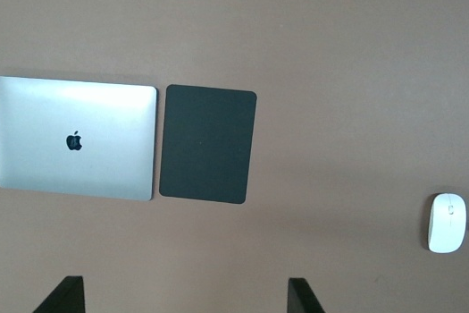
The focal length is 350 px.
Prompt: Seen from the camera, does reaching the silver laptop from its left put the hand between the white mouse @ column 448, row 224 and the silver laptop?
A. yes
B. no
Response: B

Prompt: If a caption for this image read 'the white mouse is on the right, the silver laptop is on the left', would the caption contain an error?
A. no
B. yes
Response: A

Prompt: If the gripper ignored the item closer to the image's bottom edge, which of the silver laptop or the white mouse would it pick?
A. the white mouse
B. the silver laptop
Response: B

